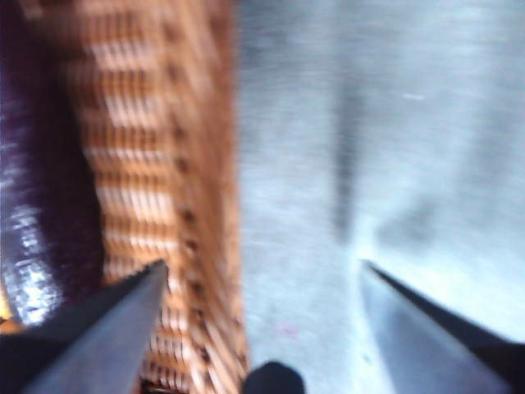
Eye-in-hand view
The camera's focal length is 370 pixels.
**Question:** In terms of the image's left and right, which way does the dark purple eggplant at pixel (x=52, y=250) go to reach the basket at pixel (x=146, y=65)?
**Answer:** Right.

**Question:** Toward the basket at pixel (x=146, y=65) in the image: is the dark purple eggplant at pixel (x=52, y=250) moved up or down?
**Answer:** Up.

